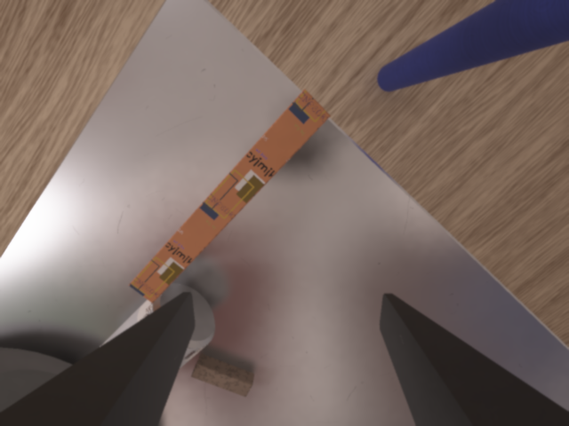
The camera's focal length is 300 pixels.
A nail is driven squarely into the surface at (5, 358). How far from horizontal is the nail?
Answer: Approximately 70°.
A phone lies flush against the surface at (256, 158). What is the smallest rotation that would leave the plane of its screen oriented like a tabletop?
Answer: Approximately 0°.
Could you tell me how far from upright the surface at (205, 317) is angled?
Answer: Approximately 0°.
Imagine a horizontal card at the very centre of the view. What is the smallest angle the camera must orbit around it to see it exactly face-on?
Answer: Approximately 18°.
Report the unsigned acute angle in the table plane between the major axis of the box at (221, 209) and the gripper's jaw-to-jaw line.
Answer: Approximately 47°.
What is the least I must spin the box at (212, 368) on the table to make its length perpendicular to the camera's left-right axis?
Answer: Approximately 69°.
